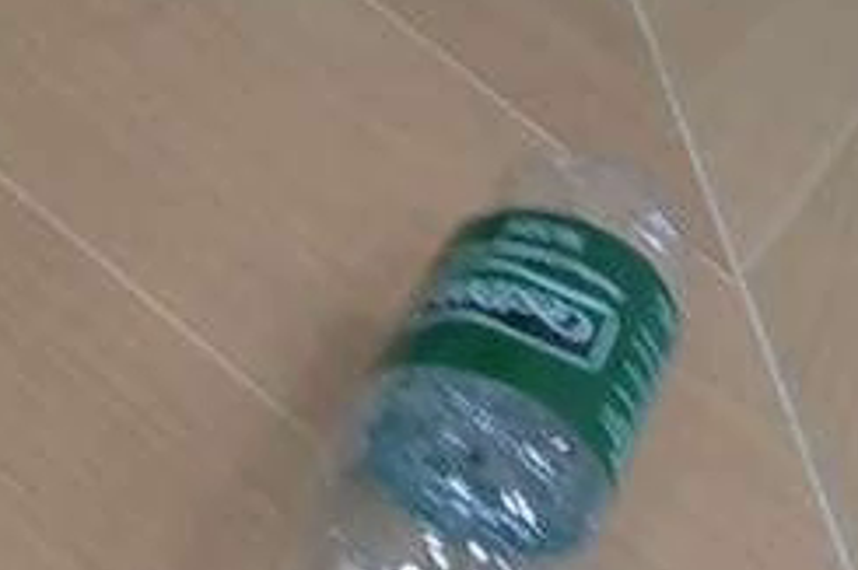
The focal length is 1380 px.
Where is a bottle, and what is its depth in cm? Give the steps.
Location: (481, 449)
Edge pixels: (339, 431), (580, 552)
Size in pixels = sqrt((580 - 339)^2 + (552 - 431)^2) = 270 px
True size ≈ 5.5 cm
Depth = focal length * true size / size in pixels = 1380 * 5.5 / 270 = 28.1 cm
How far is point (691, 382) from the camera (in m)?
0.380
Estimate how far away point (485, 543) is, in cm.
27.0
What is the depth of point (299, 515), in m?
0.315
